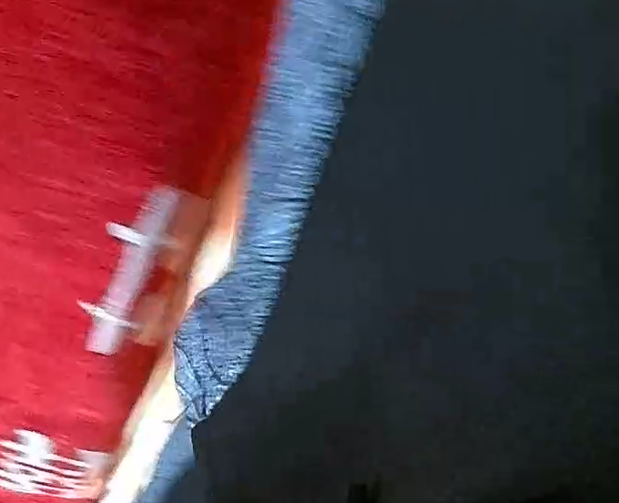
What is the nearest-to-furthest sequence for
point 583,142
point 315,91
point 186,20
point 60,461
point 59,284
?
point 583,142 < point 315,91 < point 186,20 < point 59,284 < point 60,461

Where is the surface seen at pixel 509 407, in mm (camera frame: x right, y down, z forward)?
(47, 36, 121)

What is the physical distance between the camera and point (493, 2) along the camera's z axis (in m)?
0.12

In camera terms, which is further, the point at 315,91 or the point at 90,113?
the point at 90,113

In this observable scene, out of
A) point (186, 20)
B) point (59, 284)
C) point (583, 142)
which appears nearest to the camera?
point (583, 142)

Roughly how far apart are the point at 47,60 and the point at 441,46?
0.15 meters

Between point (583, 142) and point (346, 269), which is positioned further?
point (346, 269)

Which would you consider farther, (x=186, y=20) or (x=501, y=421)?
(x=186, y=20)

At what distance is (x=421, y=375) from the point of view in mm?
137

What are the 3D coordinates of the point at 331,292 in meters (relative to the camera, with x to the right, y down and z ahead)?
(0.006, 0.012, 0.159)

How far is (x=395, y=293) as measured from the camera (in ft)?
0.48

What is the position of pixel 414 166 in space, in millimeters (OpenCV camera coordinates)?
(26, -22, 140)

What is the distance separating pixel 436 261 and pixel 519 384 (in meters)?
0.04

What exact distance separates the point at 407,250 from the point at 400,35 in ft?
0.19

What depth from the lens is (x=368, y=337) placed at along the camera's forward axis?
0.15m

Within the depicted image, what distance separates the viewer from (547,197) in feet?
0.37

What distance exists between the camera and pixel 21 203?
250 millimetres

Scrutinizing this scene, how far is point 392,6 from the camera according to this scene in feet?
0.45

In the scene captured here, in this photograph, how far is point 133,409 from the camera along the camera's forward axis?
0.41 m

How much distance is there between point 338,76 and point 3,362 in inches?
12.90

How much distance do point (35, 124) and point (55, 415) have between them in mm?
272

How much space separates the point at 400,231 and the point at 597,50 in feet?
0.22

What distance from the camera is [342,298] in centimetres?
15.6
